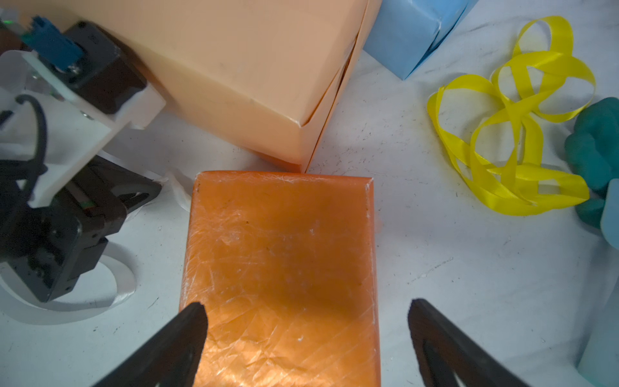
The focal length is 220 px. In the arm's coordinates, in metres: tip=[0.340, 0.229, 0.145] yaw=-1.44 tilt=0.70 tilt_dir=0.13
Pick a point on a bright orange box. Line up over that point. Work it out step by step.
Bright orange box: pixel (284, 240)
Spot straight below the gripper: (306, 291)
Error right in the picture ≈ -0.015 m
Error up in the picture ≈ 0.030 m
Picture right, in the arm's axes = (cos(yaw), sin(yaw)) = (cos(-1.44), sin(-1.44)) = (0.130, -0.991)
Picture up, in the arm's axes = (-sin(yaw), cos(yaw)) = (0.991, 0.130)
Move = error right · picture right + error up · picture up = -0.015 · (0.130, -0.991) + 0.030 · (0.991, 0.130) = (0.028, 0.019) m
Target = tip + move = (0.340, 0.229) + (0.028, 0.019) = (0.368, 0.248) m
Length of the move = √(0.028² + 0.019²) = 0.034 m
Lined up before moving (within 0.02 m)? 0.034 ≥ 0.02, so no
